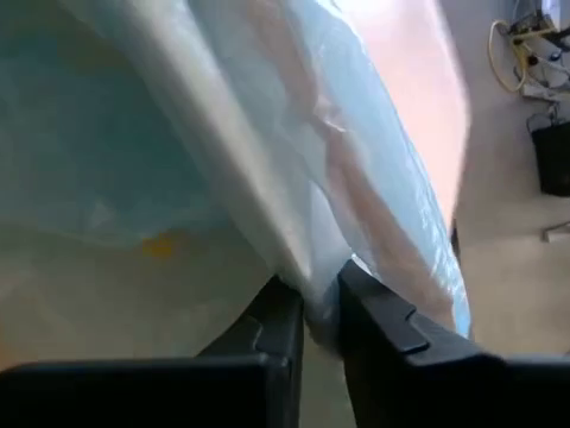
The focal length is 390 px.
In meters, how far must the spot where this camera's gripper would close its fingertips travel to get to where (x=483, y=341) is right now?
2.258

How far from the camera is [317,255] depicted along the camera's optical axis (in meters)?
0.100

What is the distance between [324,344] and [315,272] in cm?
1.7

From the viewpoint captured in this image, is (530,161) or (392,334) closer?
(392,334)

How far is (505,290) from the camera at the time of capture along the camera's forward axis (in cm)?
221.9

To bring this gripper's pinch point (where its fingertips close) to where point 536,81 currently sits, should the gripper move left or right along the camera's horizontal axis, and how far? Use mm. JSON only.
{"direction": "right", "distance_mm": 1897}

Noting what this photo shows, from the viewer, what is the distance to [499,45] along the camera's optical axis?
264.1 cm

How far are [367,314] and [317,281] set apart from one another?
24mm

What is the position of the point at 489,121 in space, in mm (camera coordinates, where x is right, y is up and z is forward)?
(1288, 578, 2407)

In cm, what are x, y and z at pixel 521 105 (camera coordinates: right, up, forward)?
(168.7, 77.3, 272.2)

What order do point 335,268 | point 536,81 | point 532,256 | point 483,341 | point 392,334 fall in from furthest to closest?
point 536,81, point 532,256, point 483,341, point 335,268, point 392,334

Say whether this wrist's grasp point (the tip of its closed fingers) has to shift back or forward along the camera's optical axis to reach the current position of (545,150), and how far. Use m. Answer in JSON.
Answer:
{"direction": "forward", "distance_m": 2.562}

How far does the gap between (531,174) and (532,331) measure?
105.6 cm

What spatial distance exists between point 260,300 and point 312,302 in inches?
0.67

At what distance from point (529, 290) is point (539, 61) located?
68.37 inches

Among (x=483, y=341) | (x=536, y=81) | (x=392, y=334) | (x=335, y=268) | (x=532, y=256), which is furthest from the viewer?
(x=536, y=81)

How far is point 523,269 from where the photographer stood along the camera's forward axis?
2381 millimetres

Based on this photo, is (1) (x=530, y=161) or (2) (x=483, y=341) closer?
(2) (x=483, y=341)

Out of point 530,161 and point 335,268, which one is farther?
point 530,161

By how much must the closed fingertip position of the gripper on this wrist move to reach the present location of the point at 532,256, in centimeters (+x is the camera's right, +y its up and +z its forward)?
(160.1, -25.6, 237.4)

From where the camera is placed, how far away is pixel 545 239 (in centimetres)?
263.6

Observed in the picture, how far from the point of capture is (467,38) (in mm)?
2381

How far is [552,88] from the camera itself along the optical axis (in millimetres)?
2832

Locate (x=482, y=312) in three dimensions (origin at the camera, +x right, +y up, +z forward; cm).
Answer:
(105.7, -52.4, 204.2)

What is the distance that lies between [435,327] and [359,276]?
0.026m

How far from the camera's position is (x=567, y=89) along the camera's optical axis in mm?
2743

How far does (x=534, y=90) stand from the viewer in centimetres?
279.7
